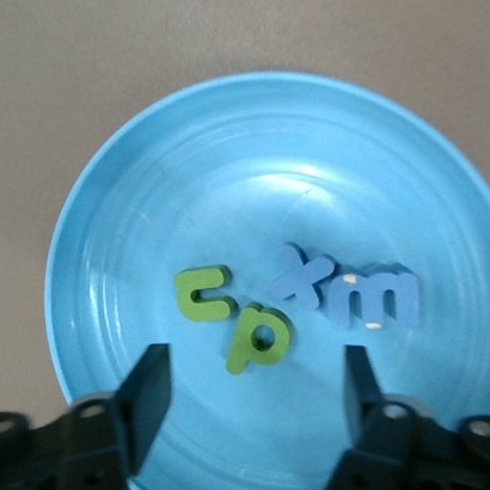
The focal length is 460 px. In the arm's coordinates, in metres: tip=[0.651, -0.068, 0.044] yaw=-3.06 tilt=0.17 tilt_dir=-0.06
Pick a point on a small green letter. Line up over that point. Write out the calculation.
Small green letter: at (247, 349)
Where the gripper would land: (275, 346)
Offset right in the picture ≈ -0.012 m
Offset up in the picture ≈ -0.002 m
Picture right, in the arm's axes = (cos(yaw), sin(yaw)) = (cos(-3.06), sin(-3.06)) = (-0.997, -0.082)
Picture up, in the arm's axes = (-sin(yaw), cos(yaw)) = (0.082, -0.997)
Move = offset right × picture right + offset up × picture up = -0.012 × (-0.997, -0.082) + (-0.002) × (0.082, -0.997) = (0.012, 0.003) m
New position = tip + move = (0.651, -0.068) + (0.012, 0.003) = (0.663, -0.065) m
Length of the move = √(0.012² + 0.003²) = 0.012 m
Already lined up (within 0.02 m)? 0.012 < 0.02, so yes
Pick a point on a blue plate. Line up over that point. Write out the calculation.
Blue plate: at (245, 164)
Where the gripper would land: (275, 346)
Offset right in the picture ≈ -0.012 m
Offset up in the picture ≈ 0.079 m
Picture right, in the arm's axes = (cos(yaw), sin(yaw)) = (cos(-3.06), sin(-3.06)) = (-0.997, -0.082)
Picture up, in the arm's axes = (-sin(yaw), cos(yaw)) = (0.082, -0.997)
Move = offset right × picture right + offset up × picture up = -0.012 × (-0.997, -0.082) + 0.079 × (0.082, -0.997) = (0.018, -0.078) m
New position = tip + move = (0.651, -0.068) + (0.018, -0.078) = (0.669, -0.146) m
Length of the move = √(0.018² + (-0.078)²) = 0.080 m
Already lined up (within 0.02 m)? 0.080 ≥ 0.02, so no
